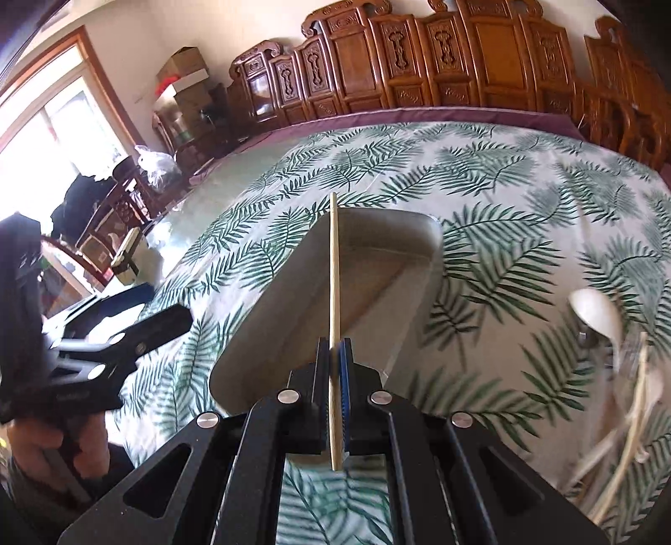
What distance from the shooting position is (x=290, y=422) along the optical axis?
0.236 ft

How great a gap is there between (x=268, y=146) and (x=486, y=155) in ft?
2.158

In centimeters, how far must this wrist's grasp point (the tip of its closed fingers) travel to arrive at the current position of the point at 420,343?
9.3

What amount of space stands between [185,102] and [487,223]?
201.9cm

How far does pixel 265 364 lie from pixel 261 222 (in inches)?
10.09

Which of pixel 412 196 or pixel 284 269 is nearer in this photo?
pixel 284 269

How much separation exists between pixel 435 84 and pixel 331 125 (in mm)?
535

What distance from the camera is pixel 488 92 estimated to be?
712 millimetres

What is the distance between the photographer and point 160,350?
0.291 meters

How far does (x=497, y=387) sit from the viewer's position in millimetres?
148

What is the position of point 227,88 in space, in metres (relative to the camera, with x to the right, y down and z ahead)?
(-0.794, -1.450, 1.399)

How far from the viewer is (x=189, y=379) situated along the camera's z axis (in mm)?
244

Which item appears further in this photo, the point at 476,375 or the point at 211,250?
the point at 211,250

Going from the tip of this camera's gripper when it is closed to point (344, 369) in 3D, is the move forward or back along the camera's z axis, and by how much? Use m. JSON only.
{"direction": "back", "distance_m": 0.030}

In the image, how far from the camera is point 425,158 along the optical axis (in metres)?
0.372

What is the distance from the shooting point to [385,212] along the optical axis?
0.738ft

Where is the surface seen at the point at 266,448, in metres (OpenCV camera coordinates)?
(-0.018, 0.043, 0.056)

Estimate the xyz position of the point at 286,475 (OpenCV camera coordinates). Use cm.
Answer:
(-3.6, 14.7, 15.5)

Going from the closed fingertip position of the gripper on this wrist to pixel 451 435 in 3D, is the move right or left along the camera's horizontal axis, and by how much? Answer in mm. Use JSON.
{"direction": "right", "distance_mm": 33}

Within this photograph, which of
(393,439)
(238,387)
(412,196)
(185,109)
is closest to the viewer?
(393,439)

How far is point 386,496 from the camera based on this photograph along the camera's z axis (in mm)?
126

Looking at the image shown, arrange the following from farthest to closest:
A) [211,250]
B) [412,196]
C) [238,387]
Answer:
[211,250]
[412,196]
[238,387]

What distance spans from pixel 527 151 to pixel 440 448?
479 millimetres

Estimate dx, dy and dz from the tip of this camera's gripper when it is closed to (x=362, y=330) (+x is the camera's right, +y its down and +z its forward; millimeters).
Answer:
(24, 4, 89)

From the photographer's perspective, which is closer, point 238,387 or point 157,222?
point 238,387

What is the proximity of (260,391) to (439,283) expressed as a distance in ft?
0.598

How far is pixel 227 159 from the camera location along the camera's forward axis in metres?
0.855
